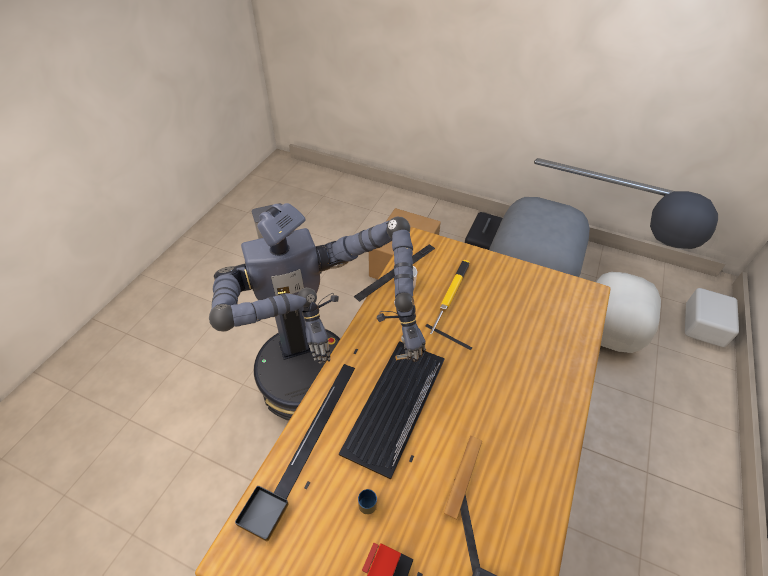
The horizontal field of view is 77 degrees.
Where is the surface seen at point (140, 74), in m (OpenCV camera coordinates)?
(-1.488, -1.305, 2.957)

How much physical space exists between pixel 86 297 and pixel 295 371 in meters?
1.55

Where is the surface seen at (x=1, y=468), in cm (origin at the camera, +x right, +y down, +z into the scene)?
(-200.3, 94.5, 253.4)

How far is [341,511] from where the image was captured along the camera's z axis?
171.1 cm

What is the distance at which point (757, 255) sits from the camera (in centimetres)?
334.7

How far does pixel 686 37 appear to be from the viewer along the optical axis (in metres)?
2.69

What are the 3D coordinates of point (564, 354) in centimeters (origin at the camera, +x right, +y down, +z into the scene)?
(80.9, 29.8, 216.7)

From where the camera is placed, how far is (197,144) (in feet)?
11.79

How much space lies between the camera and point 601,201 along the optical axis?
357.6 centimetres

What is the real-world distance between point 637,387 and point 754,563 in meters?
0.97

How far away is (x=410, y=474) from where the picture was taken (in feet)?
5.91

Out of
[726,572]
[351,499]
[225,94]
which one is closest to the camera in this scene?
[351,499]

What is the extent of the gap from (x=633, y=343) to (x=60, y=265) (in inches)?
134.96

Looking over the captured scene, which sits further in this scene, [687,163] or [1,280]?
[687,163]

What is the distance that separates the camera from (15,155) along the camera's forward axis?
2.44 metres

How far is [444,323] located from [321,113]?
2.57 metres

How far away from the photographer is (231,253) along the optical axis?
142.72 inches

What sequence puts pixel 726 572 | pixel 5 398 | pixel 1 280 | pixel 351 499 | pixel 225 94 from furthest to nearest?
1. pixel 225 94
2. pixel 5 398
3. pixel 1 280
4. pixel 726 572
5. pixel 351 499

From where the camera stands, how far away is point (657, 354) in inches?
120.69

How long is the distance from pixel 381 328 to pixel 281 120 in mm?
2812

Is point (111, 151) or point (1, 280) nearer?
point (1, 280)

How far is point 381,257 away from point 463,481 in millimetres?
1789

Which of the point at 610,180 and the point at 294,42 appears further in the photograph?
the point at 294,42
